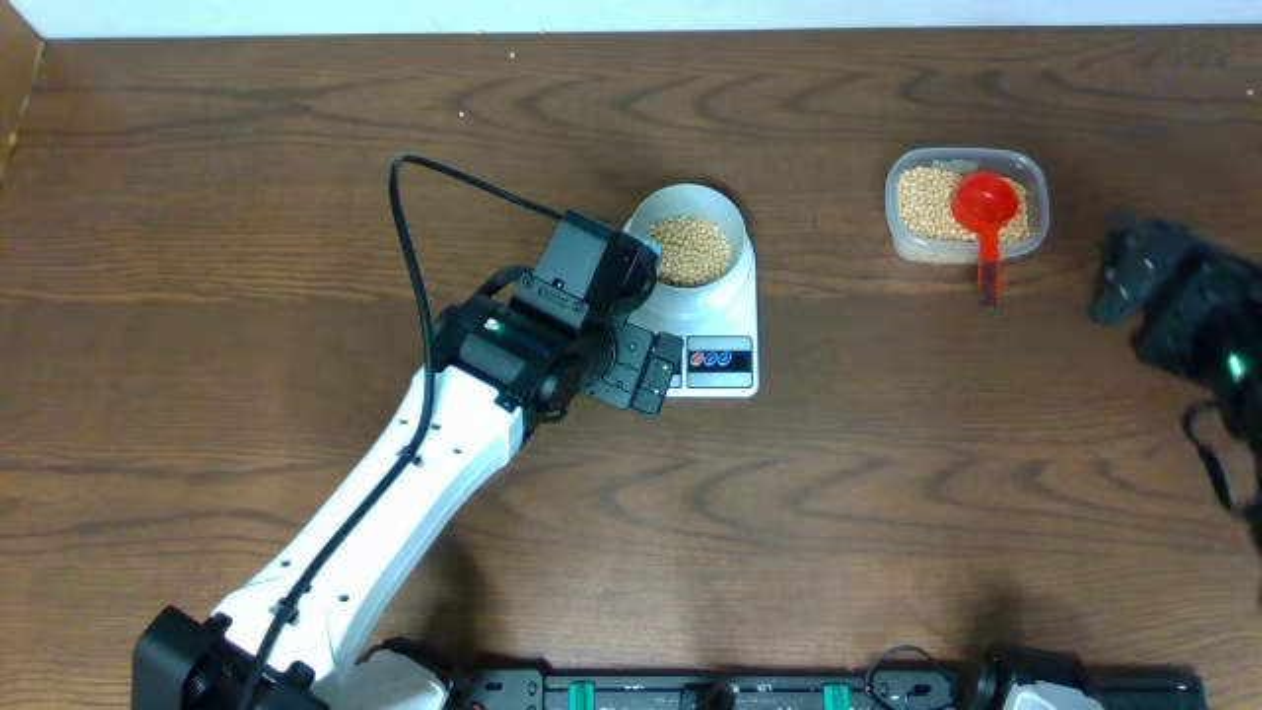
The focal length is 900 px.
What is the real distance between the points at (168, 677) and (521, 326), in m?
0.249
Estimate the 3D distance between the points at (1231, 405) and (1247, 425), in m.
0.021
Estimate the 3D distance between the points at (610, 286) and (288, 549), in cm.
25.6
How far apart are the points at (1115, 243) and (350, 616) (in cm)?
48.9
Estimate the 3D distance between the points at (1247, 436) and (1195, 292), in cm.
8.2
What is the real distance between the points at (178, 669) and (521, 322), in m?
0.247
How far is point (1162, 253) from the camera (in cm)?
48.8
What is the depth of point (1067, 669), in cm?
69.1
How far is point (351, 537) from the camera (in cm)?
44.3
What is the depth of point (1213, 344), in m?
0.477
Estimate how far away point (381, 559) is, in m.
0.443
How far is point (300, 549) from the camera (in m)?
0.439
